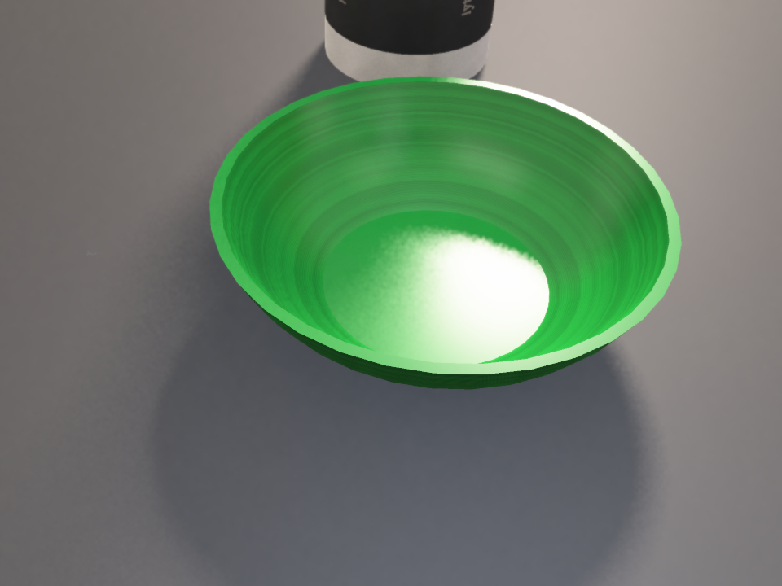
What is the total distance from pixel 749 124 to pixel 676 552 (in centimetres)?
18.8

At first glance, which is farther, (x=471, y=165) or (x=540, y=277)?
(x=471, y=165)

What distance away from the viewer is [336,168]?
0.266 metres

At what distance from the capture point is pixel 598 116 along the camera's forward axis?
0.323m

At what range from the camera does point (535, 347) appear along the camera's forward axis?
9.01 inches

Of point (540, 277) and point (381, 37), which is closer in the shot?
point (540, 277)

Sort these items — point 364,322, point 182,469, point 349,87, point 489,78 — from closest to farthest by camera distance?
point 182,469 < point 364,322 < point 349,87 < point 489,78

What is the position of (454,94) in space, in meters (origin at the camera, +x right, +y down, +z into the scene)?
(0.019, -0.061, 0.271)

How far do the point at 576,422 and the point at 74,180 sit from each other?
0.174 meters

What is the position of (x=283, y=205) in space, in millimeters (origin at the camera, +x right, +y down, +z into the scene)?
(-31, -25, 251)

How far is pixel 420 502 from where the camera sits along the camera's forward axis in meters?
0.202

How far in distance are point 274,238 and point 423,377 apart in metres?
0.074

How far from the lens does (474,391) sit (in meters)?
0.227

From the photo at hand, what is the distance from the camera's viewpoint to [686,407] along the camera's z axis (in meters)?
0.226

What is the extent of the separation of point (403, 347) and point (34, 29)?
0.222 metres

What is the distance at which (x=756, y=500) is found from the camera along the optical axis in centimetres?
20.7

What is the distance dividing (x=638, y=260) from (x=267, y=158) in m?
0.105

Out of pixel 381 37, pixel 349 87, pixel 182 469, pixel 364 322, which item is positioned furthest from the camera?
pixel 381 37

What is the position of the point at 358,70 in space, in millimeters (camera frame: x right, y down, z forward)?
(-12, -83, 330)

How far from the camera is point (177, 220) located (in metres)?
0.270

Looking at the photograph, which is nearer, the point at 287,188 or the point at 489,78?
the point at 287,188

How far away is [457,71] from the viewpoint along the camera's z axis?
1.083ft

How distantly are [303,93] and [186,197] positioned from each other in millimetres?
72
